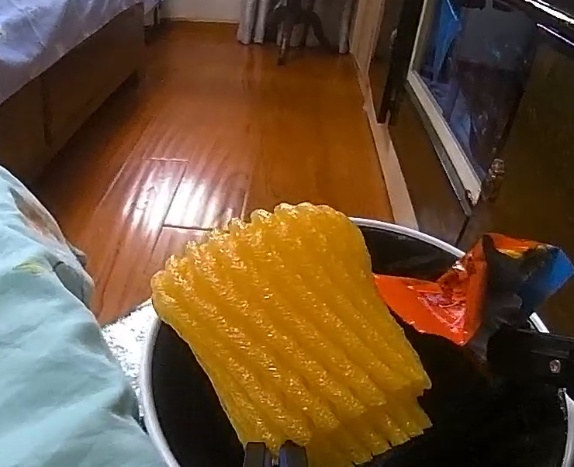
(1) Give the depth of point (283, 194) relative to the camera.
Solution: 46.6 inches
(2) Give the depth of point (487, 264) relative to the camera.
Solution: 6.2 inches
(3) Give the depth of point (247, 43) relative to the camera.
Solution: 87.5 inches
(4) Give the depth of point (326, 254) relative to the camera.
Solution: 5.1 inches
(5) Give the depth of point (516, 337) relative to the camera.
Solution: 6.2 inches
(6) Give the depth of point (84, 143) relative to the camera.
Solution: 51.6 inches
